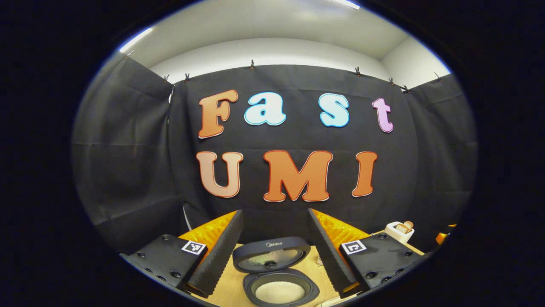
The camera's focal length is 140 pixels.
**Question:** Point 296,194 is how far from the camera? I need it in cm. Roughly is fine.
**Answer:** Point 296,194 sits about 71 centimetres away.

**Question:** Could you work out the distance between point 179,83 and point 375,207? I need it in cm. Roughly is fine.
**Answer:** 181 centimetres or so.

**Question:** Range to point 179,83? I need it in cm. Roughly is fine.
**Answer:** It's 77 centimetres away.

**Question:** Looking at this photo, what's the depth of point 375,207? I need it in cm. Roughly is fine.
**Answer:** About 66 centimetres.

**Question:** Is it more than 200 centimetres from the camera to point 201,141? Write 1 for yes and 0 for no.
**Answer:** 0

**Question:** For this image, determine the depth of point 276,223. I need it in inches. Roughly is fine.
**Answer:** That's 28 inches.

